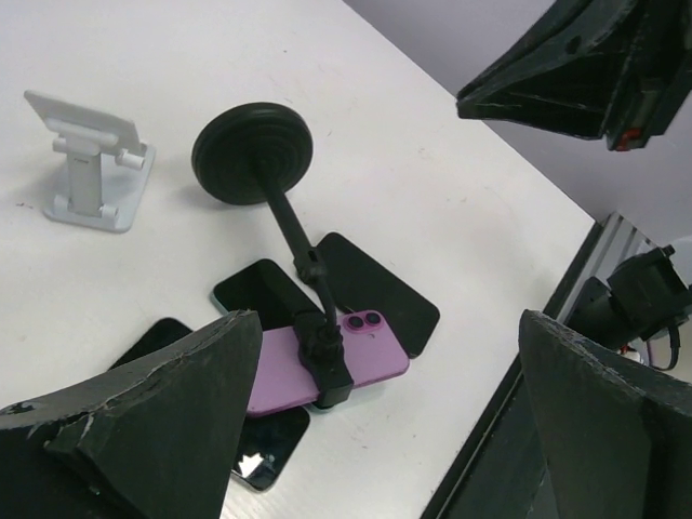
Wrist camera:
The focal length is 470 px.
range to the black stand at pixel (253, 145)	41.4 cm
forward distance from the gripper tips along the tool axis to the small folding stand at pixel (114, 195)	22.7 cm
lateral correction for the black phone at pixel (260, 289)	Left by 11.9 cm
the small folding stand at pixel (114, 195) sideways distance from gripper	Left by 24.5 cm
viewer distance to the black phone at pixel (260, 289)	42.3 cm
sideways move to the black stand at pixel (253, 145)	Left by 12.3 cm
